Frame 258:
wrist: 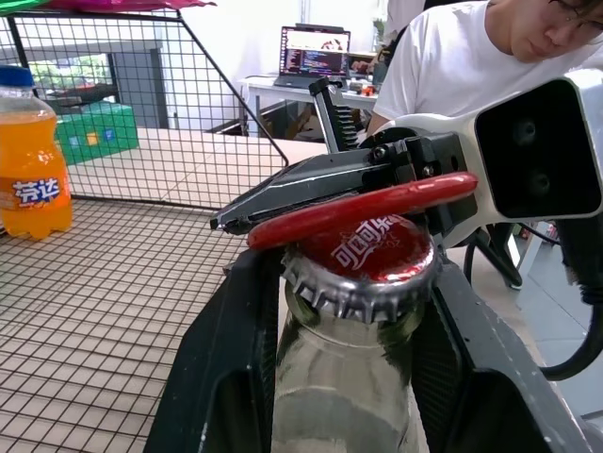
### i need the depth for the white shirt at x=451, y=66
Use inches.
Approximately 31.4 inches.

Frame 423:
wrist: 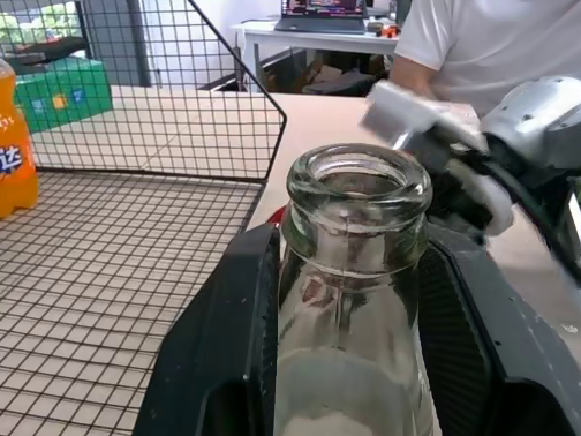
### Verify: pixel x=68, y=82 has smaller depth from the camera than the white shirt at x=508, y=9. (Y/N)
Y

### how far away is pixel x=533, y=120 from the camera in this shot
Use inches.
Around 11.2 inches.

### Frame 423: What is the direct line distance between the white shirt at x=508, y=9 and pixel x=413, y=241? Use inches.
36.9 inches

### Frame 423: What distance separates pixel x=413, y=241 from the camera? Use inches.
Estimated at 3.3 inches.

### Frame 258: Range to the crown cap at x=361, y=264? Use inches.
That's 2.7 inches.

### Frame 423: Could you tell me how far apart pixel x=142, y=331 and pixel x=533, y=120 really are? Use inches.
I get 11.0 inches.

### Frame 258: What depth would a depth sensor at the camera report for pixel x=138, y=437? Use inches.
It's roughly 8.1 inches from the lens.

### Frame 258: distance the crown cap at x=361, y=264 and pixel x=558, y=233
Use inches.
3.9 inches or so.

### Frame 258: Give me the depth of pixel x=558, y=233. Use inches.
Maybe 5.1 inches.

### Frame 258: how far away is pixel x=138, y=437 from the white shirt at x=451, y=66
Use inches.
Approximately 33.6 inches.

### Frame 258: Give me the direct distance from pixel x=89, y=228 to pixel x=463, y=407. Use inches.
Around 17.0 inches.

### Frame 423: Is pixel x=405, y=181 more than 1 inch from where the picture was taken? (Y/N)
Y

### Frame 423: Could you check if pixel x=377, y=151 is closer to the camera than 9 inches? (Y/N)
Y

